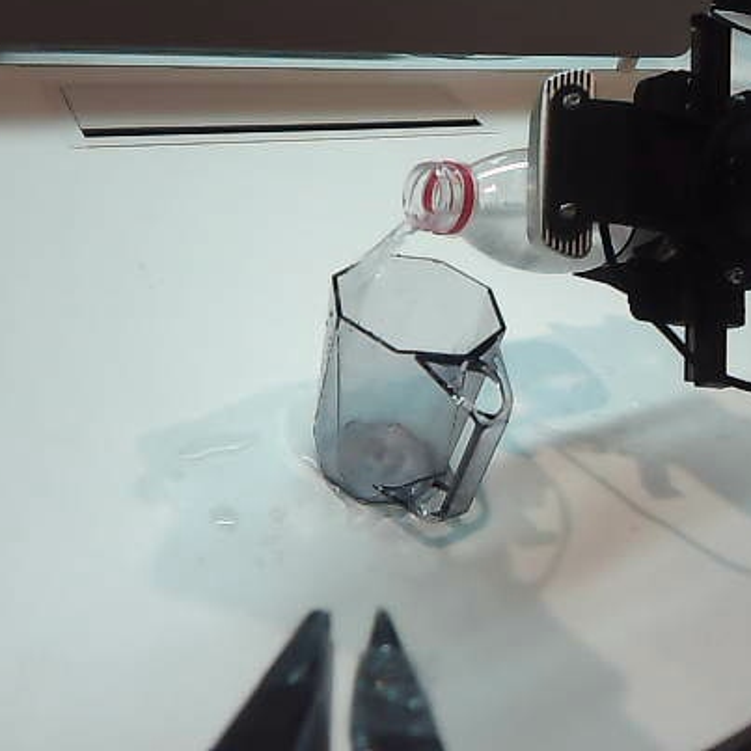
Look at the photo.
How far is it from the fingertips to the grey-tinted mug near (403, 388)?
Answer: 10.5 inches
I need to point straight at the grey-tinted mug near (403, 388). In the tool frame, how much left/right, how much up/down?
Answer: left: 0.2 inches, down: 5.0 inches
